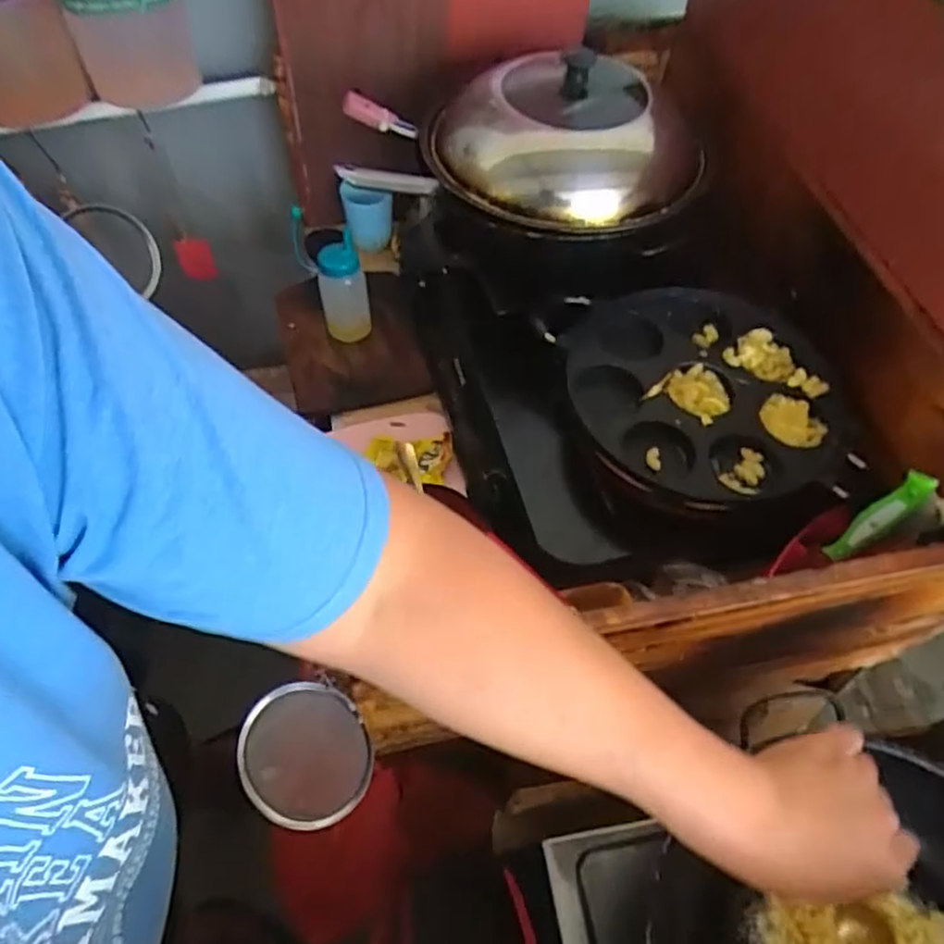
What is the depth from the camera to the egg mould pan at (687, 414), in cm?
70.0
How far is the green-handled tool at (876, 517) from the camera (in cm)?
59.4
